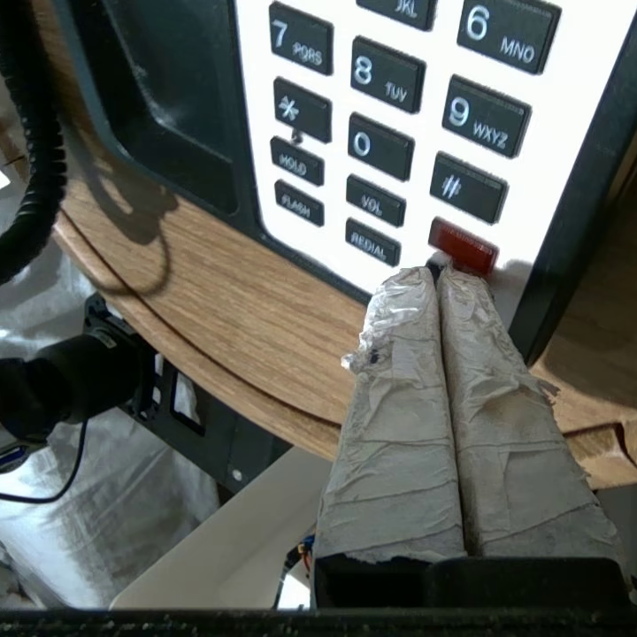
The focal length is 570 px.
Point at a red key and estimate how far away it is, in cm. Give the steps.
Location: (463, 245)
Opposite edges: (429, 233), (494, 266)
Size in pixels = sqrt((494 - 429)^2 + (266 - 233)^2) = 73 px
Physical size: about 1.5 cm
Depth = focal length * physical size / size in pixels = 570 * 1.5 / 73 = 11.7 cm
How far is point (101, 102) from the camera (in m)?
0.167
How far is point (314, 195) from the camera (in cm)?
13.2
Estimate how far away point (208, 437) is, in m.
0.615
